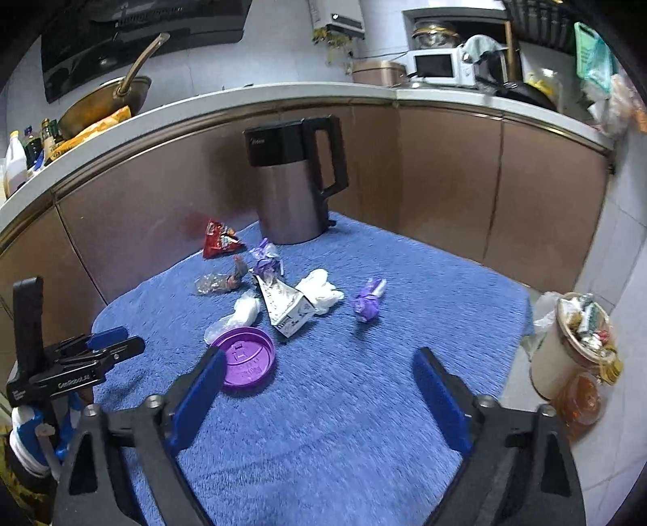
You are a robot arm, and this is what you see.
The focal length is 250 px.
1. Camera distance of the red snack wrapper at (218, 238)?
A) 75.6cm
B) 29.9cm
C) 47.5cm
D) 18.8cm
C
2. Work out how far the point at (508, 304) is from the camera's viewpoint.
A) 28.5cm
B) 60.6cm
A
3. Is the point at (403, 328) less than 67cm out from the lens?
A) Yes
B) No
A
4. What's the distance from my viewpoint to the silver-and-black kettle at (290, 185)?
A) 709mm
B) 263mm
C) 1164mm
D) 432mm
D
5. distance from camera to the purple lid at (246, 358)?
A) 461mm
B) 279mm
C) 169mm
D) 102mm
B
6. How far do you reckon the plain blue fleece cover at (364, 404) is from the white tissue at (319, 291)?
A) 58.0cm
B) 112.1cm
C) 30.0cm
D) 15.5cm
D
